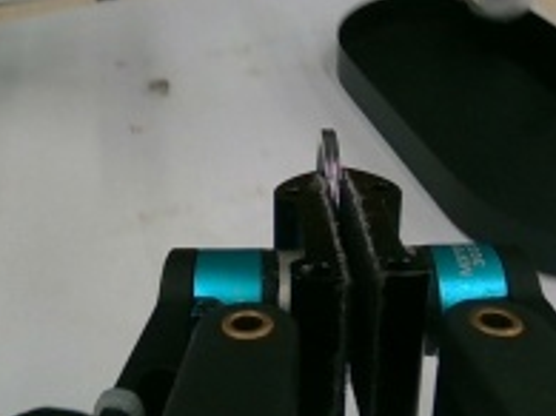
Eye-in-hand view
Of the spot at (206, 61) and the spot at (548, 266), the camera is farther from the spot at (206, 61).
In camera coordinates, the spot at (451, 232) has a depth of 0.338 meters.
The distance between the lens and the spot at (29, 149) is 0.412 meters.
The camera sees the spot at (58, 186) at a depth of 0.381 meters.
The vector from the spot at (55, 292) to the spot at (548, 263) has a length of 0.249 meters.
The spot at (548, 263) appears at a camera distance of 0.306 meters.
